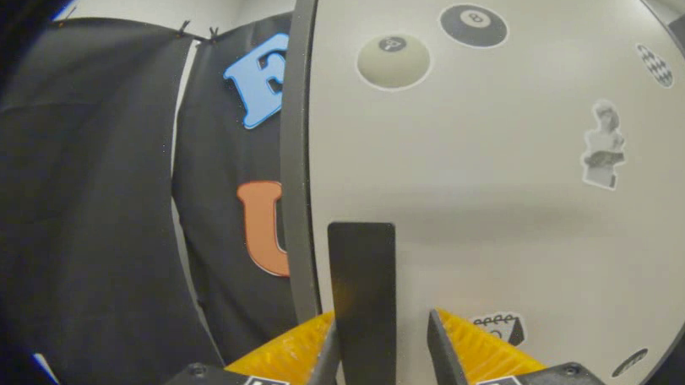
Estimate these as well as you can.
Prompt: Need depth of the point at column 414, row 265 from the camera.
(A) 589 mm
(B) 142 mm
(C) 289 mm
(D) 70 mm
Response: (B) 142 mm

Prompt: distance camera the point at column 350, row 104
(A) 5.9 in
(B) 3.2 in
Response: (A) 5.9 in

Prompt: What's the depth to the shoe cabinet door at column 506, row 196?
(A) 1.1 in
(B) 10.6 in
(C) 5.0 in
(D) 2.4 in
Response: (C) 5.0 in

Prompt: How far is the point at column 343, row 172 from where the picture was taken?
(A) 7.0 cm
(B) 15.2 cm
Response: (B) 15.2 cm

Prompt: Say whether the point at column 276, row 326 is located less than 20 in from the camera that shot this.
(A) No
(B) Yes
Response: (A) No

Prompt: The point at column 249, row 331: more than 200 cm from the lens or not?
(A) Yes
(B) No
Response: (B) No

